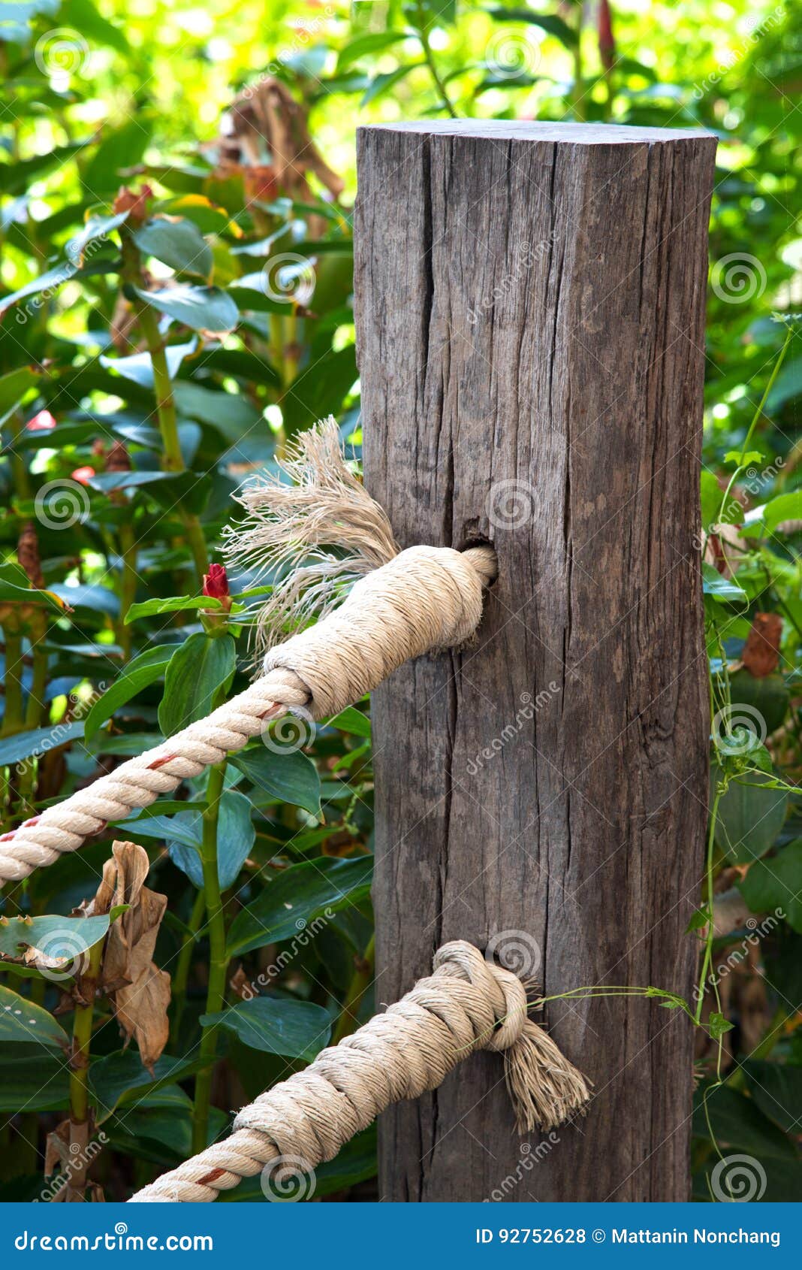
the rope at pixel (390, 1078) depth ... 91.8 cm
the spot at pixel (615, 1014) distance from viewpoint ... 97.6 cm
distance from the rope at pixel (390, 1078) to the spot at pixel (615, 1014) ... 14.2 cm
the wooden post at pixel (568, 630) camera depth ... 93.5 cm
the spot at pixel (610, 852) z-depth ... 96.0 cm
